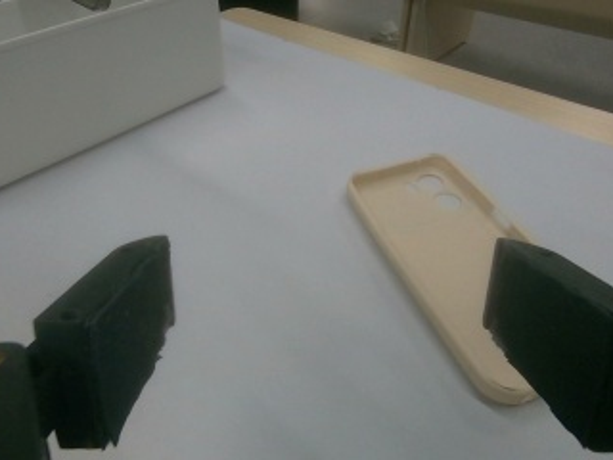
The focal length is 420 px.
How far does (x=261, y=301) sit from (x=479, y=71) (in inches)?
78.84

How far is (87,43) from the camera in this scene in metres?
0.29

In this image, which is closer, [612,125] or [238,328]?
[238,328]

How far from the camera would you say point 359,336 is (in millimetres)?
213

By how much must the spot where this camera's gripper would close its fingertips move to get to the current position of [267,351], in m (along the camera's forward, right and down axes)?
(0.096, -0.025, 0.054)

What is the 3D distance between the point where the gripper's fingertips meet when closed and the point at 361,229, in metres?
0.16

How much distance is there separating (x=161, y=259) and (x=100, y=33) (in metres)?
0.28

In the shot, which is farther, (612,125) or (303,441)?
(612,125)

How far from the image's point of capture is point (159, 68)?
0.34 meters

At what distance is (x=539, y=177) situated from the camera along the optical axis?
0.30 metres

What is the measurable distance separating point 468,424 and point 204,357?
125mm

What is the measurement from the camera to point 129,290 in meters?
0.07

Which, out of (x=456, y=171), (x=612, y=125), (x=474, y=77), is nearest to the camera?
(x=456, y=171)

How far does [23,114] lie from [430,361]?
305 millimetres

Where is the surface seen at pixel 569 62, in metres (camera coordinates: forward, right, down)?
(1.934, 1.204, -0.768)

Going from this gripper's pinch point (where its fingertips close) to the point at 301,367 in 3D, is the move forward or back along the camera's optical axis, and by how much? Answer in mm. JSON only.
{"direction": "forward", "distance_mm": 89}

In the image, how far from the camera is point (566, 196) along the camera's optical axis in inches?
11.22

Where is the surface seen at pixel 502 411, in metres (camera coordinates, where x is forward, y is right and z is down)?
(0.186, 0.087, 0.080)

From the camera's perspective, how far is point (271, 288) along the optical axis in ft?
0.77

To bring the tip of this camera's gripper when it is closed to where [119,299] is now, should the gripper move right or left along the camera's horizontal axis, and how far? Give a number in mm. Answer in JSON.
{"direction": "left", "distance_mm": 37}

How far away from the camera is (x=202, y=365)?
0.668ft

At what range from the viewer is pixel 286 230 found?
0.27 meters

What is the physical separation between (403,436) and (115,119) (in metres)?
0.31

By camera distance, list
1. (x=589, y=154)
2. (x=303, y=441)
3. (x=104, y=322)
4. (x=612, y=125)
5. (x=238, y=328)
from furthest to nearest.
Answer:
1. (x=612, y=125)
2. (x=589, y=154)
3. (x=238, y=328)
4. (x=303, y=441)
5. (x=104, y=322)

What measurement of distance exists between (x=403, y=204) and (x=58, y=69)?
0.26 meters

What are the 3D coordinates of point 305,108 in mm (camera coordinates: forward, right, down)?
(373, -1, -109)

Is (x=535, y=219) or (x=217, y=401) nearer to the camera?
(x=217, y=401)
